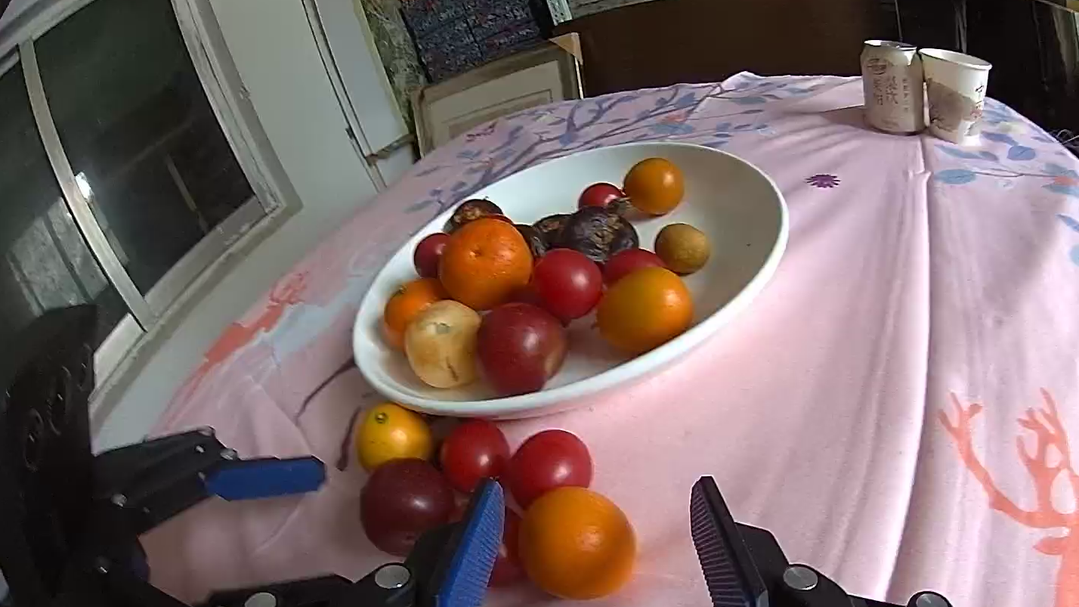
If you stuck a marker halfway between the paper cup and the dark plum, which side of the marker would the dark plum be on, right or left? left
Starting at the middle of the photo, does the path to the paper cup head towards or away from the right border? towards
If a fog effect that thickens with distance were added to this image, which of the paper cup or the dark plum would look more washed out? the paper cup
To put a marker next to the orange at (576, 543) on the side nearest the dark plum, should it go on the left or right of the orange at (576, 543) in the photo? left
